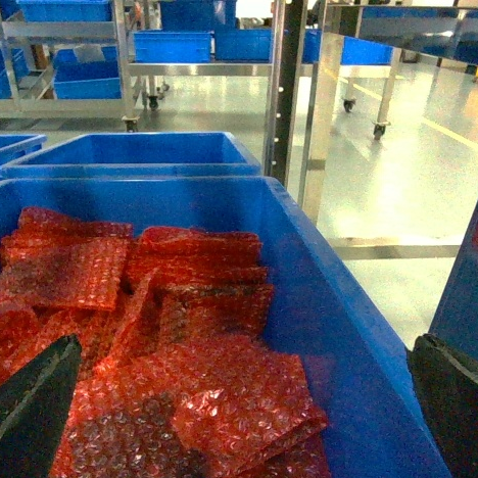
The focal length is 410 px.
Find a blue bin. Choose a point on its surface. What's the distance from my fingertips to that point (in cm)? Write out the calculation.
Where the fingertips would meet: at (240, 345), depth ≈ 10.1 cm
Blue bin: at (122, 155), depth ≈ 97.6 cm
Ahead = object depth - fingertip depth = 97.6 - 10.1 = 87.5 cm
Right of the fingertips ≈ -20.6 cm
Down from the fingertips ≈ -25.6 cm
Straight-line distance = √(ahead² + right² + down²) = √(87.5² + (-20.6)² + (-25.6)²) = 93.5 cm
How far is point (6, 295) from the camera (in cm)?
38.7
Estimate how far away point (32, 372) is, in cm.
8.1
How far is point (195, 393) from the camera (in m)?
0.248
